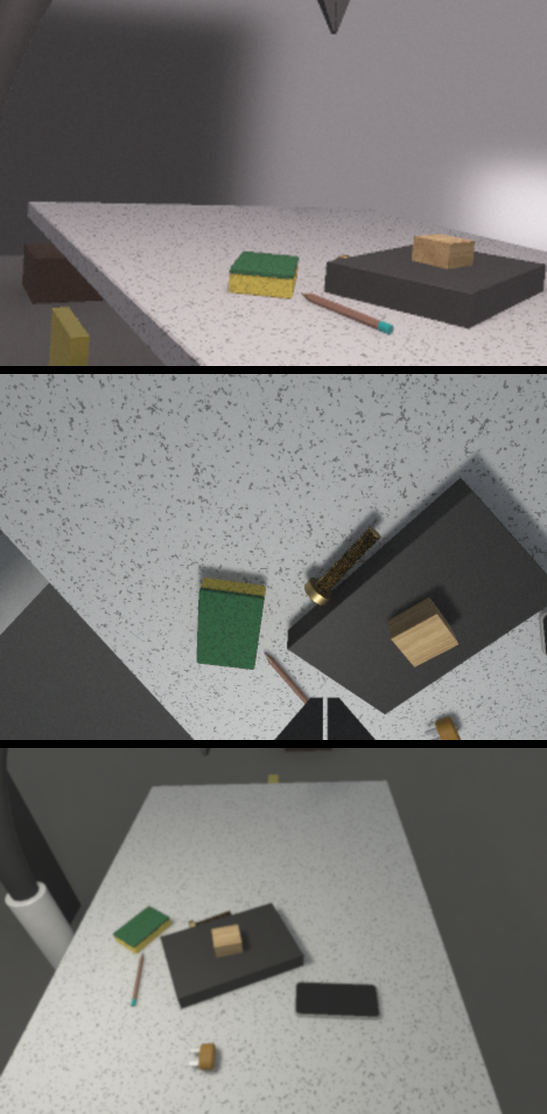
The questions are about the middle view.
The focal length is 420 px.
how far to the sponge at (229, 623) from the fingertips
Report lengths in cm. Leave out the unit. 35.5
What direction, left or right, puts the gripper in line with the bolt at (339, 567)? right
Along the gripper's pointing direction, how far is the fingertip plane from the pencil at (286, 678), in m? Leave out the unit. 0.352
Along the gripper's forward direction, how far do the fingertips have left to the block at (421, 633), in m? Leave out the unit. 0.283
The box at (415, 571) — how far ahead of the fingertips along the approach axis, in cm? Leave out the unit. 30.0
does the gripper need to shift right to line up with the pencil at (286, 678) no
